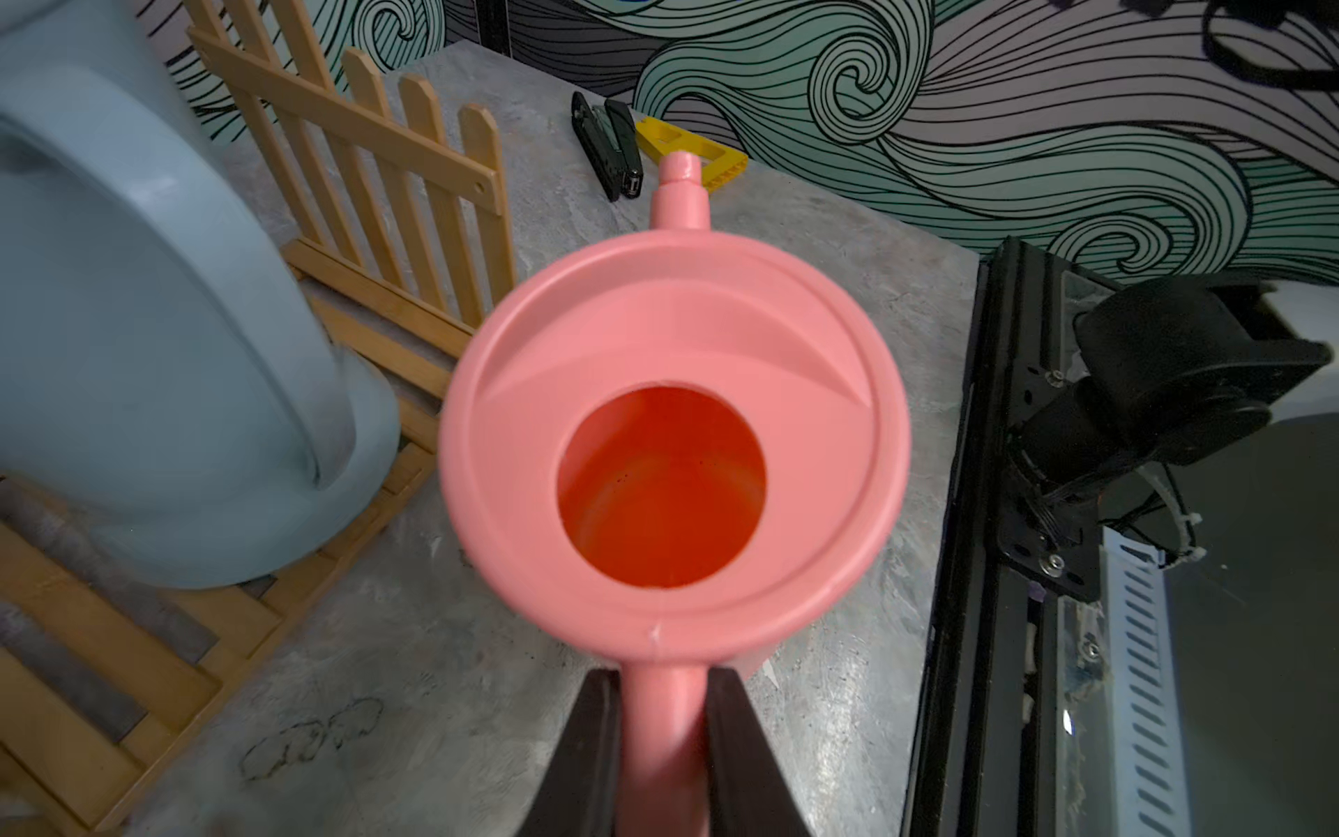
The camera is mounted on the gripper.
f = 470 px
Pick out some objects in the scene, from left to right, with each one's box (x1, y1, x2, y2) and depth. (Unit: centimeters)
- black stapler: [571, 91, 644, 202]; 51.2 cm
- yellow triangle ruler: [636, 117, 748, 192]; 55.3 cm

